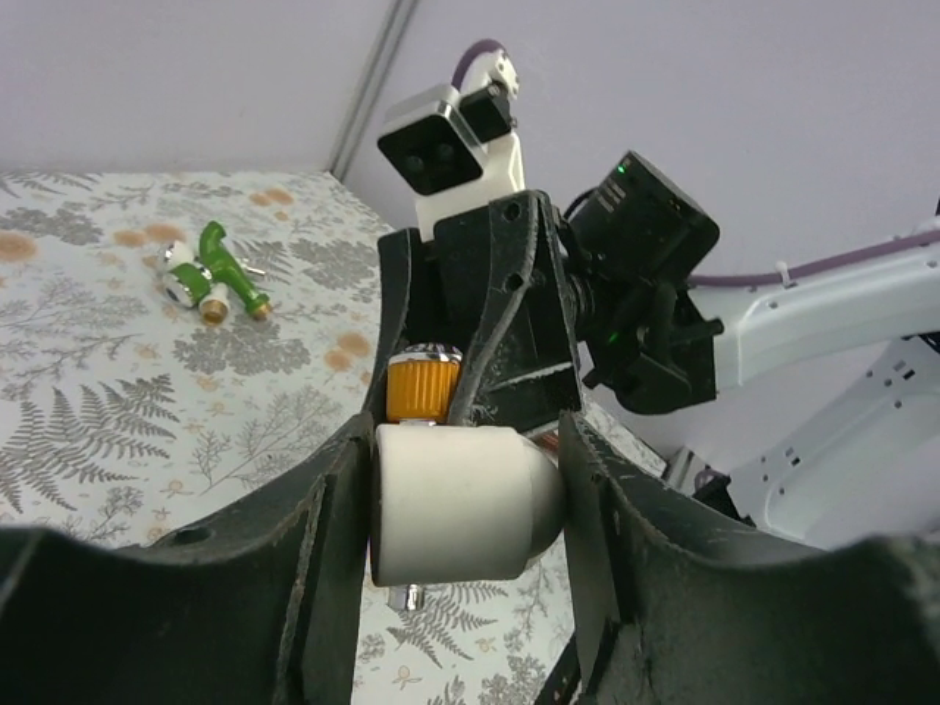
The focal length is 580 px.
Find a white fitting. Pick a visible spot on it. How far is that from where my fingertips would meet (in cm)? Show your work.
Where the fingertips would meet: at (470, 430), depth ≈ 14.9 cm
White fitting: at (467, 498), depth ≈ 11.9 cm
Forward = object depth − fingertip depth = 11.9 − 14.9 = -3.0 cm
Right of the fingertips ≈ 0.0 cm
Down from the fingertips ≈ 1.0 cm
Total distance = √(forward² + right² + down²) = √((-3.0)² + 0.0² + 1.0²) = 3.2 cm
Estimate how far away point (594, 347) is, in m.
0.351
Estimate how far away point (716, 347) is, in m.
0.346
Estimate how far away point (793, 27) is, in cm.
64.1
